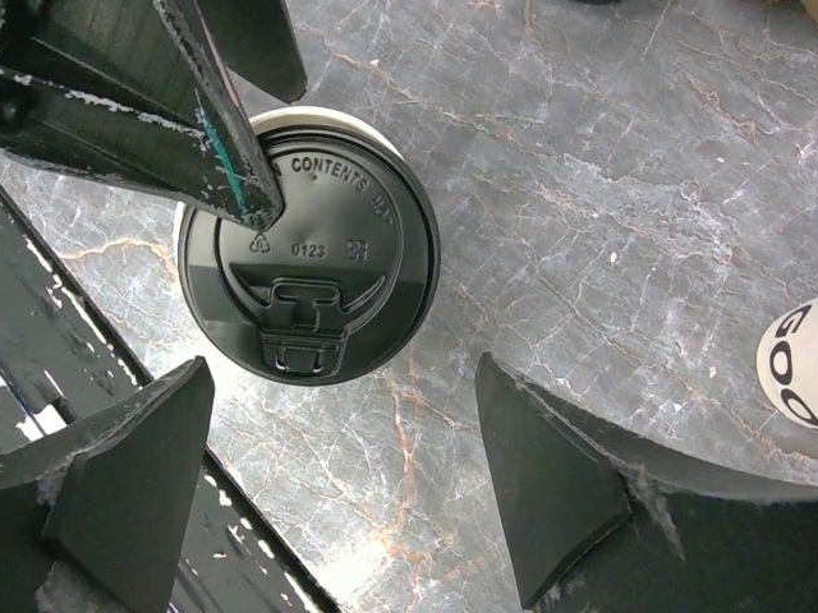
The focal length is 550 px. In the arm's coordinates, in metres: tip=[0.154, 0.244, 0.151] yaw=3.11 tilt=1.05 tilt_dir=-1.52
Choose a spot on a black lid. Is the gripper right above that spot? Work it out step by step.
Black lid: at (308, 293)
Where the gripper would land: (357, 374)
Offset right in the image ≈ -0.015 m
Offset up in the image ≈ 0.027 m
Image right, in the arm's axes = (cos(yaw), sin(yaw)) = (cos(3.11), sin(3.11)) = (-1.000, 0.032)
Image up, in the arm's axes = (-sin(yaw), cos(yaw)) = (-0.032, -1.000)
Move = offset right * image right + offset up * image up = -0.015 * (-1.000, 0.032) + 0.027 * (-0.032, -1.000) = (0.014, -0.027) m
New position = tip + move = (0.154, 0.244) + (0.014, -0.027) = (0.168, 0.217) m
Distance to move = sqrt(0.014^2 + (-0.027)^2) = 0.030 m
Lined up (within 0.02 m)? 0.030 >= 0.02, so no
